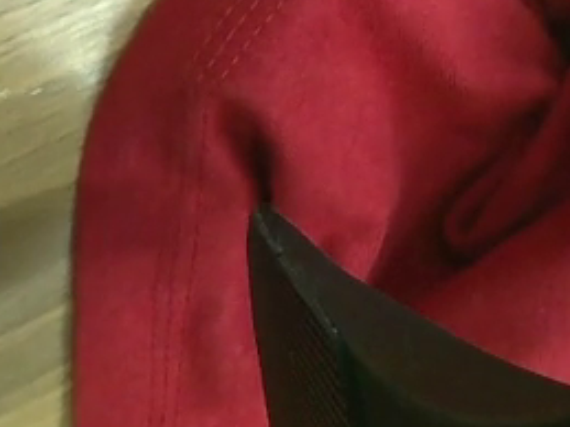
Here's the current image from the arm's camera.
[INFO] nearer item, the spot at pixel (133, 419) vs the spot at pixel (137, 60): The spot at pixel (137, 60)
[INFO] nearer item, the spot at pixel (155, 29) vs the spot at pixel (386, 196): The spot at pixel (155, 29)
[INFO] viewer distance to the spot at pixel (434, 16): 17.8 cm
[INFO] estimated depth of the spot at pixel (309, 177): 17.6 cm
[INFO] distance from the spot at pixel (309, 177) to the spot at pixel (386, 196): 2.2 cm
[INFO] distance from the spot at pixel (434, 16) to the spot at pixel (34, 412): 11.6 cm
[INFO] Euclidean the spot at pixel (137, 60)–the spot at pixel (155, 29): 0.7 cm
